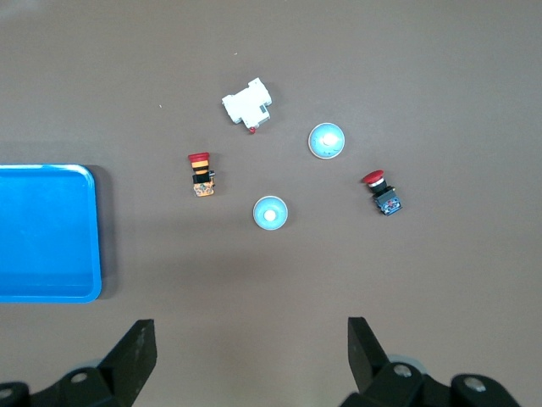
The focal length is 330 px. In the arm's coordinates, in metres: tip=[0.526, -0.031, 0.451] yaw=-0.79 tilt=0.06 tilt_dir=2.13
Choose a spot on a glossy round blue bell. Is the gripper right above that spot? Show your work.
Glossy round blue bell: pixel (326, 139)
Spot straight below the gripper: (278, 213)
Error right in the picture ≈ 0.083 m
Error up in the picture ≈ 0.129 m
Picture right, in the arm's axes = (cos(yaw), sin(yaw)) = (cos(-0.79), sin(-0.79)) = (0.704, -0.710)
Picture up, in the arm's axes = (-sin(yaw), cos(yaw)) = (0.710, 0.704)
Move = error right · picture right + error up · picture up = 0.083 · (0.704, -0.710) + 0.129 · (0.710, 0.704) = (0.150, 0.032) m
Target = tip + move = (0.526, -0.031) + (0.150, 0.032) = (0.676, 0.001) m
Length of the move = √(0.150² + 0.032²) = 0.153 m
Lined up (within 0.02 m)? 0.153 ≥ 0.02, so no
